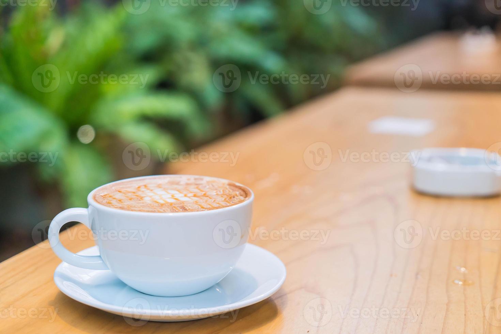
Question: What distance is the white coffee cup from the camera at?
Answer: Around 51.5cm

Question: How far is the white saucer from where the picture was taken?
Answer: Around 53.1cm

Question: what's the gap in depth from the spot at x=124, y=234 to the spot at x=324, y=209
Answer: Around 25.0cm

